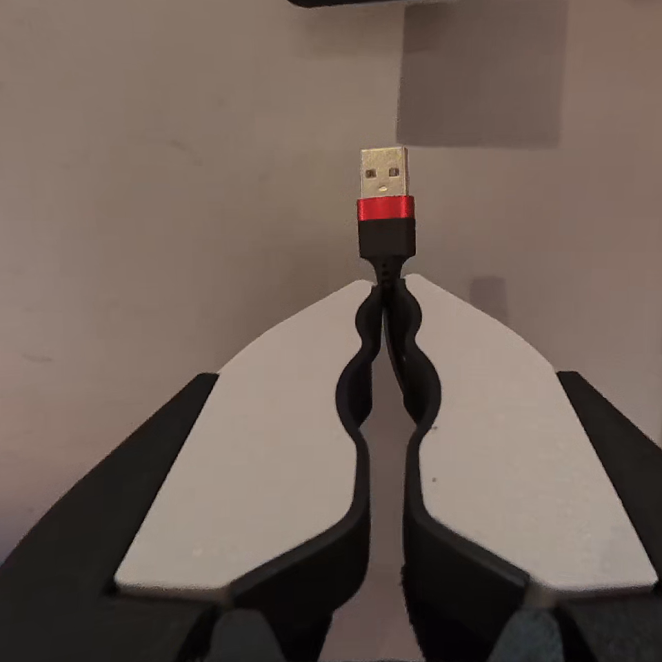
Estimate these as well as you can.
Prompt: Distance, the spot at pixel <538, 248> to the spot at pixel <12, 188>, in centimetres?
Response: approx 23.7 centimetres

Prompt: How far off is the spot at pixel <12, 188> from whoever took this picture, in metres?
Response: Roughly 0.275 metres.

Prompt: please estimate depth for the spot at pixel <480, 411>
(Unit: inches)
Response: Close to 3.3 inches.

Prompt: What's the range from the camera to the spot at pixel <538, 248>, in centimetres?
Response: Roughly 19.5 centimetres.

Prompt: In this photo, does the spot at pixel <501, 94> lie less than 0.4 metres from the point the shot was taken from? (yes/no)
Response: yes

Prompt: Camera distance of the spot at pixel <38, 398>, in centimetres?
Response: Somewhere near 26.8 centimetres.

